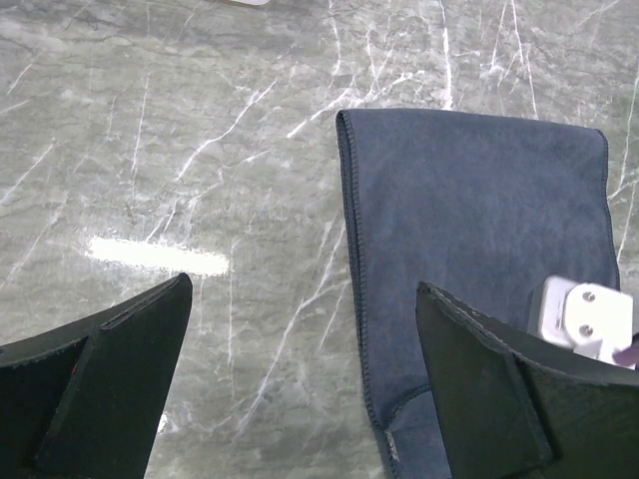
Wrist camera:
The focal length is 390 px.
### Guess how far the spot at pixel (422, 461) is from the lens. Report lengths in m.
0.322 m

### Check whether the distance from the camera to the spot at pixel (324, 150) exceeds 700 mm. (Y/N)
N

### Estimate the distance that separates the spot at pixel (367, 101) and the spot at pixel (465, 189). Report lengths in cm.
12.9 cm

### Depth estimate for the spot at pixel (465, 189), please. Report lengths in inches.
15.1 in

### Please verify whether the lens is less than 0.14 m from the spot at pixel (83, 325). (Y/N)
Y

